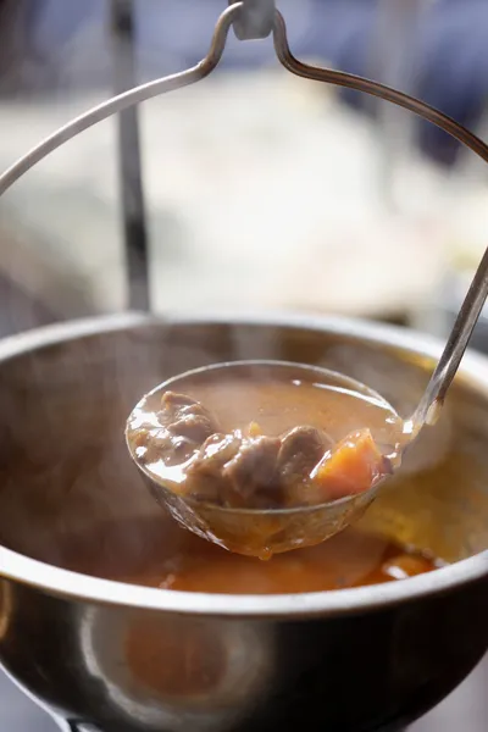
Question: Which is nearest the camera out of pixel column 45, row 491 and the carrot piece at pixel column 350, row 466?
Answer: The carrot piece at pixel column 350, row 466.

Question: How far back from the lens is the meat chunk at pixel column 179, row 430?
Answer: 47.0 centimeters.

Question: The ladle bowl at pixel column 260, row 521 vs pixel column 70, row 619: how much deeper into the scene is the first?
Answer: 5.9 centimeters.

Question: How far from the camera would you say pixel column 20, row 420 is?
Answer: 55.0 centimeters.

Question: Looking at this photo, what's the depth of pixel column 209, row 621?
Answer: 37.8 centimeters.

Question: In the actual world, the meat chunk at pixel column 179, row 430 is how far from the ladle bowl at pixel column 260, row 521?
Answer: 4.7 centimeters.

